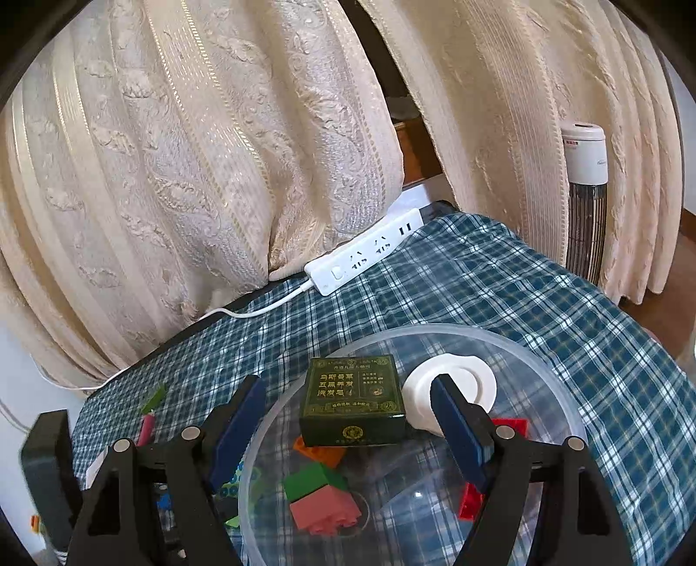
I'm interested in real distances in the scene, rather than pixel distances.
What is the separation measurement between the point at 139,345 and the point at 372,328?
58.0cm

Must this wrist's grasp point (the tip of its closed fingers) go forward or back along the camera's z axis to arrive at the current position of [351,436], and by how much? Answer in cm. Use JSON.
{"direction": "forward", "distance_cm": 2.4}

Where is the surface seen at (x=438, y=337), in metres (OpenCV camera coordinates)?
(0.067, 0.024, 0.194)

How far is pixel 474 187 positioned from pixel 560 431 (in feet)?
1.379

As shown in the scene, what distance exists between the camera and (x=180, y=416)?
0.292 m

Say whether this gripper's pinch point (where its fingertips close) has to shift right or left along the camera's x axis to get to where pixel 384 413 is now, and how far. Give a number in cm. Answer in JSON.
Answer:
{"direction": "right", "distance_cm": 2.0}

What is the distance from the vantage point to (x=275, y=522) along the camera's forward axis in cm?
15.1

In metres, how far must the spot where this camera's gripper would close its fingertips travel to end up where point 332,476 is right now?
0.080

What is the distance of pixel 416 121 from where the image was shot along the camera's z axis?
362mm

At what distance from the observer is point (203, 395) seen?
0.308 m

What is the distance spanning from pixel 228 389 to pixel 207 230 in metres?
0.215

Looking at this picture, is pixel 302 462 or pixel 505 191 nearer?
pixel 302 462

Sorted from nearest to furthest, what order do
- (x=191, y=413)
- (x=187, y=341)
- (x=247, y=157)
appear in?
(x=191, y=413)
(x=247, y=157)
(x=187, y=341)

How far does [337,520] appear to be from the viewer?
0.118 meters

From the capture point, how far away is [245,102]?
28.9cm

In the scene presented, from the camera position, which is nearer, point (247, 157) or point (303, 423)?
point (303, 423)

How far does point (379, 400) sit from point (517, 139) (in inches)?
15.90

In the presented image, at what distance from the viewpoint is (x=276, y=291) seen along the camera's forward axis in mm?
437

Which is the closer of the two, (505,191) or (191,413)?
(191,413)

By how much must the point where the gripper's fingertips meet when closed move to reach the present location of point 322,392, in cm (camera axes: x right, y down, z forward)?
(-1.9, 2.1, 4.1)

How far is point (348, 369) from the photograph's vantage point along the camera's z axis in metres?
0.189

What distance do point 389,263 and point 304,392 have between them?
0.782ft

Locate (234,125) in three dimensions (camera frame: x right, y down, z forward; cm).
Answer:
(-16.8, -26.1, 29.6)

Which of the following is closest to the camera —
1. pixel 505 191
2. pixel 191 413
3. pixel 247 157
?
pixel 191 413

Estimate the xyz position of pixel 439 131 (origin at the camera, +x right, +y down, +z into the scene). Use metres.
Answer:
(0.142, -0.277, 0.341)

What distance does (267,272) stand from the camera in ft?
1.359

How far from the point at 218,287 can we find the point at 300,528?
42.2 cm
